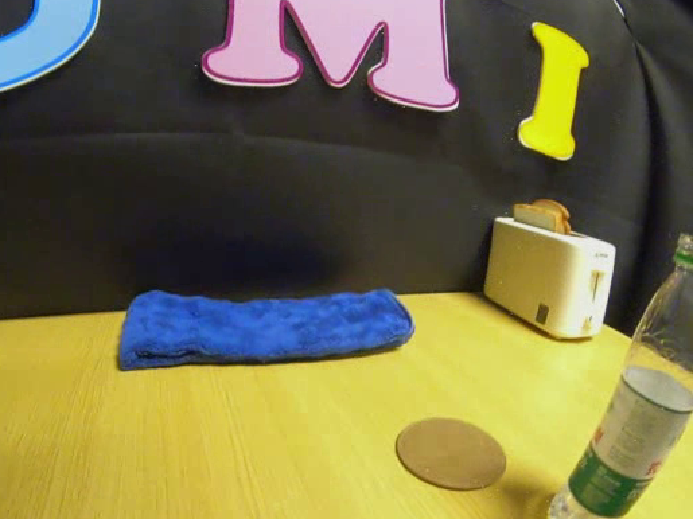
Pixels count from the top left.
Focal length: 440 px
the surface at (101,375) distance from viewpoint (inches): 14.4
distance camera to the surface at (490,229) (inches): 27.4
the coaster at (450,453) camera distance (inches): 12.3
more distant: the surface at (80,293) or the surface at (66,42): surface at (80,293)
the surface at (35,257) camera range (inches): 16.3
